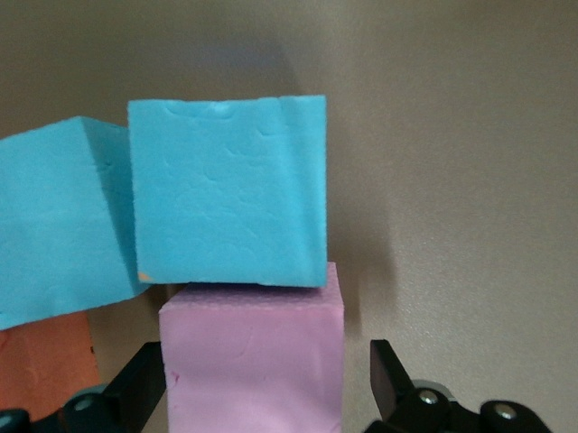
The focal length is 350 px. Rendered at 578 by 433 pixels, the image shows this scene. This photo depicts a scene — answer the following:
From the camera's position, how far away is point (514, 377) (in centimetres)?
16.7

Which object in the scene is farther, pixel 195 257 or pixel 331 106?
pixel 331 106

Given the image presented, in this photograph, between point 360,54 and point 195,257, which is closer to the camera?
point 195,257

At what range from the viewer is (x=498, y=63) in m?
0.15

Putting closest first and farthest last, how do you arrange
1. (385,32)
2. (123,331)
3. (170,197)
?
(170,197), (385,32), (123,331)

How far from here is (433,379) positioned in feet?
0.56

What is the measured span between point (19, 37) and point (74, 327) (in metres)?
0.14

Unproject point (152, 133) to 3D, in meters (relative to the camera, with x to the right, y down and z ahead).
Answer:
(-0.042, -0.026, 0.106)

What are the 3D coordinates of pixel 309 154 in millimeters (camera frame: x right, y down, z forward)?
(5, -19, 104)

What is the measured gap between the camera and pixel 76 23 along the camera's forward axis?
0.17m

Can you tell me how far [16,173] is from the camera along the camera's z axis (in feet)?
0.36

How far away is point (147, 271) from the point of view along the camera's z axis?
110 mm

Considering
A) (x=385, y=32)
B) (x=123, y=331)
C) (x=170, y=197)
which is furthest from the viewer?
(x=123, y=331)

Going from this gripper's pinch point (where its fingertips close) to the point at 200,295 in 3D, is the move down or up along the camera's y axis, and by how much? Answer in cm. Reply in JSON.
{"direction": "up", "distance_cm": 3.3}

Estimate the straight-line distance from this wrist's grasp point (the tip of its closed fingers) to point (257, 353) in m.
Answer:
0.05

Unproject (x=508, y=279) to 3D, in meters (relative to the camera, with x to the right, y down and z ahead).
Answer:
(0.102, 0.029, 0.163)

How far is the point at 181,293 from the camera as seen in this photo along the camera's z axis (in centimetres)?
12.2

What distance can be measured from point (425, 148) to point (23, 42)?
0.657 ft

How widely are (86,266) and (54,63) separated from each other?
0.12 meters

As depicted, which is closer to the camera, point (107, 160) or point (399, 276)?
point (107, 160)

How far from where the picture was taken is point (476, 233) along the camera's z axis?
6.36 inches

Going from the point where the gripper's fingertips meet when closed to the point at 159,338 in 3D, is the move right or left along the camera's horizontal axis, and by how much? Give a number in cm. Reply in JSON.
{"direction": "left", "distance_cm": 5.7}

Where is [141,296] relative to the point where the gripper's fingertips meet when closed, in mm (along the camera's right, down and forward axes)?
(-65, -20, 13)

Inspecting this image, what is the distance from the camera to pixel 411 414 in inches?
3.76

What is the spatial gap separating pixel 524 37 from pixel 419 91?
0.163 feet

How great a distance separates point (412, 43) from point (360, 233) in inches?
3.50
